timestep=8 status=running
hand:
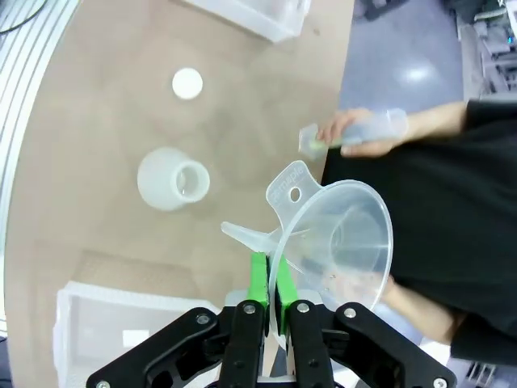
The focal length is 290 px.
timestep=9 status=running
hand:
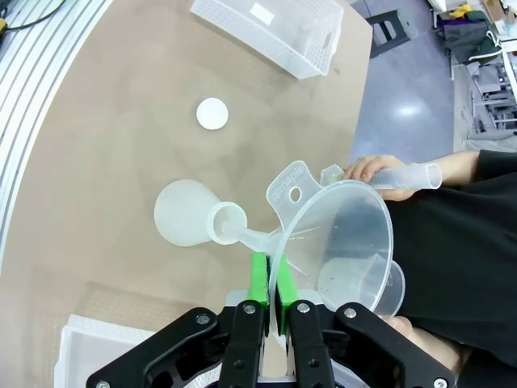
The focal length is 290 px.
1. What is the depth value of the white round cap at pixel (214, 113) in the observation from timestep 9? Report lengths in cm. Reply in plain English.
It's roughly 47.7 centimeters from the lens.
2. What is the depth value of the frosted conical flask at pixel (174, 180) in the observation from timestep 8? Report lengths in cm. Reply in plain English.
I'd estimate 33.7 centimeters.
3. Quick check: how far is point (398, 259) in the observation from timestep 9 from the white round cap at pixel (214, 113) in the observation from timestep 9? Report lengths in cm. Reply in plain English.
Close to 43.0 centimeters.
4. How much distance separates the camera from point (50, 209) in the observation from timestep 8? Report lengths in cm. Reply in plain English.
39.4 centimeters.
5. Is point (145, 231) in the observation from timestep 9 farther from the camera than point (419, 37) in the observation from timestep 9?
no
